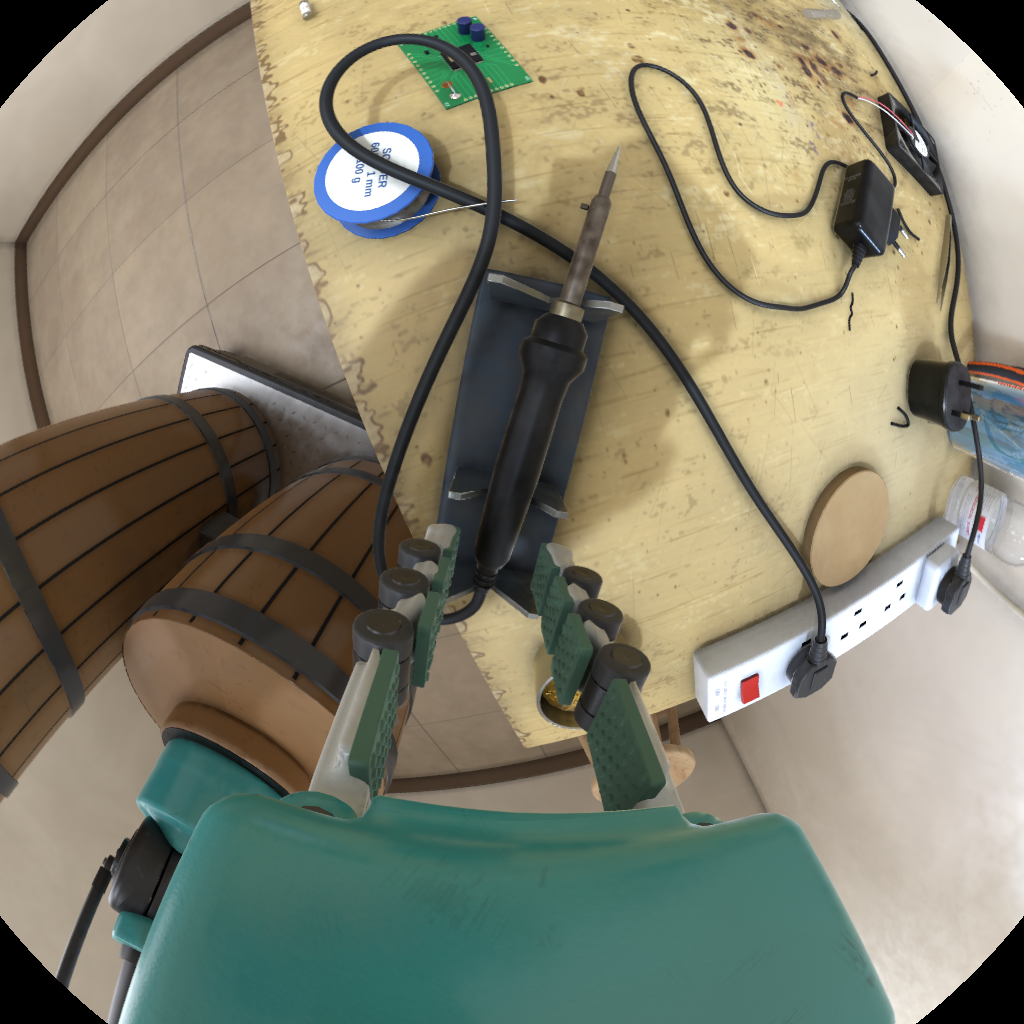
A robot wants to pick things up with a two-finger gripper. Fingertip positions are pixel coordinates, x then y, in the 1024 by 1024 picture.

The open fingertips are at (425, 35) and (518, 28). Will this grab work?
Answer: Yes

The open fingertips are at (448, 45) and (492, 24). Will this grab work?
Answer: Yes

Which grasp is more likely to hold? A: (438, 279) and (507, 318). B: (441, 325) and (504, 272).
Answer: A

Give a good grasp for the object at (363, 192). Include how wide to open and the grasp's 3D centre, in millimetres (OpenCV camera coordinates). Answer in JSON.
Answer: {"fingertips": [[433, 296], [522, 285]], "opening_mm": 39, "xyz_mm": [-15, -97, 153]}

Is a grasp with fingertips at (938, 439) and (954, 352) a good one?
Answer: Yes

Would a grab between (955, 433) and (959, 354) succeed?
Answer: Yes

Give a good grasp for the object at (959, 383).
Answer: [[942, 442], [950, 346]]

